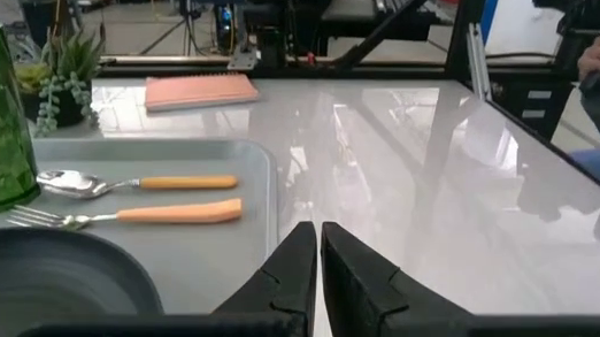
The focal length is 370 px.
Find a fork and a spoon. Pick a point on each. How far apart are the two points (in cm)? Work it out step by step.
Fork: at (221, 211), depth ≈ 32.7 cm
Spoon: at (72, 184), depth ≈ 35.9 cm
Gap in the image plane ≈ 15.1 cm
Depth gap = 35.9 − 32.7 = 3.2 cm
Total distance = √(gap in the image plane² + depth gap²) = √(15.1² + 3.2²) = 15.4 cm
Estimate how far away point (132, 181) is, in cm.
37.8
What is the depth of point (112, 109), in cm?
57.5
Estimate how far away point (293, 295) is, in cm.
6.3
